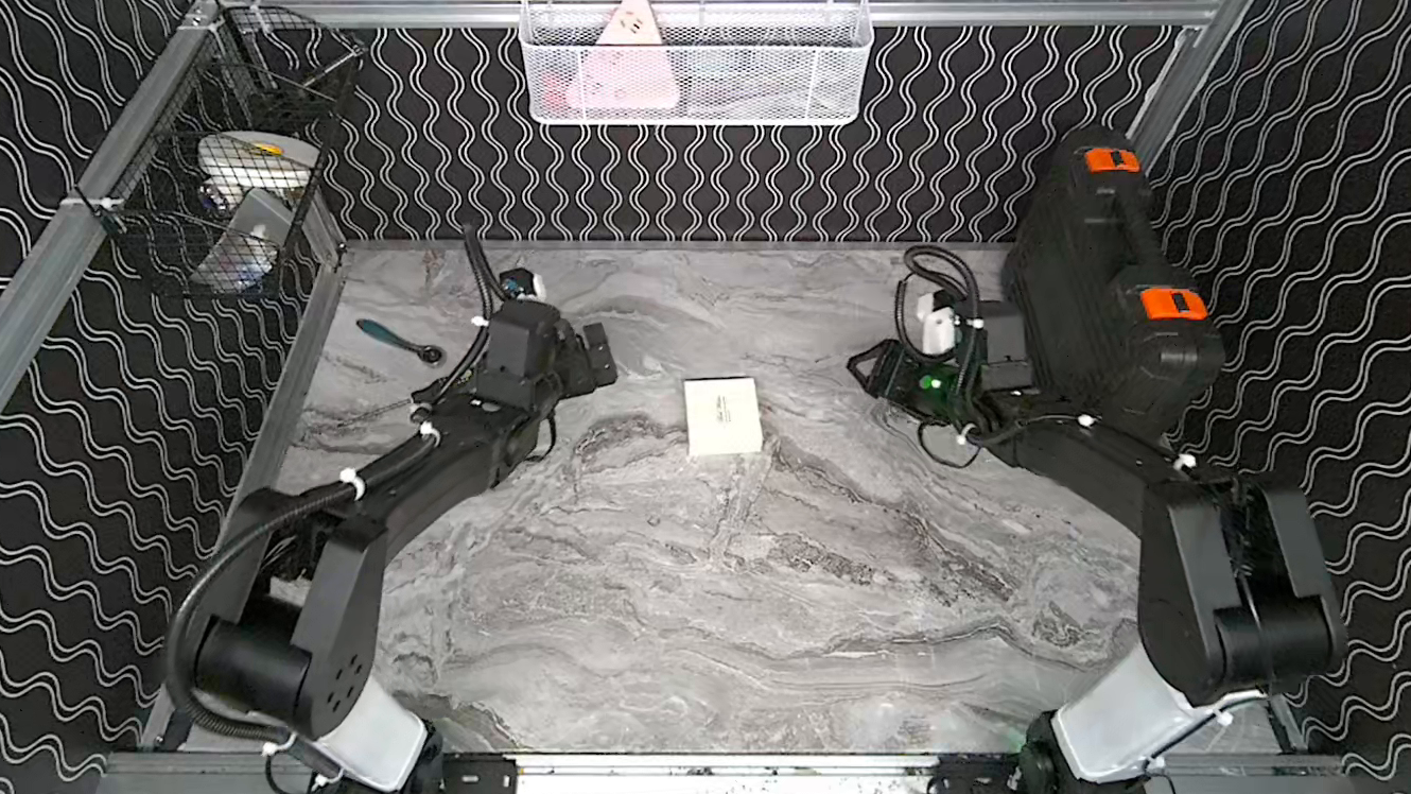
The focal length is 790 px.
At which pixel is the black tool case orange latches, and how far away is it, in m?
(1121, 332), 0.814 m
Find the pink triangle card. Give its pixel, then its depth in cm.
(630, 65), 87.9 cm
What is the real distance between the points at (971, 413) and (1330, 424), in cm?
38.7
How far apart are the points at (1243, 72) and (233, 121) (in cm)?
123.6
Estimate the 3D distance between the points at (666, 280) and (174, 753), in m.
0.808
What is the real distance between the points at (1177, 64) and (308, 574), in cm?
112.7
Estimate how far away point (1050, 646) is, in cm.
85.8
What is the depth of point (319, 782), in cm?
57.9
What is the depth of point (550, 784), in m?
0.779
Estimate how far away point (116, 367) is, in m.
0.798
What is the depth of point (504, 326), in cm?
70.1
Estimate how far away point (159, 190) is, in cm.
88.9
